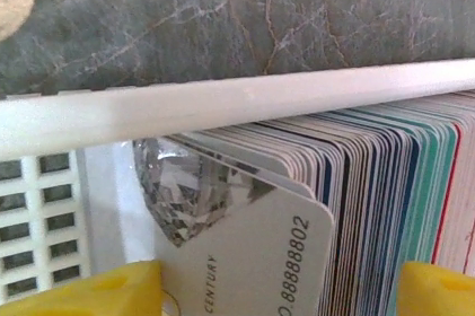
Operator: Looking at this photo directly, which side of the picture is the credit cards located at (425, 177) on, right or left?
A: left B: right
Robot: B: right
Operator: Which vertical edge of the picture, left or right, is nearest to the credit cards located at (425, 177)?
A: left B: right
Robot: B: right
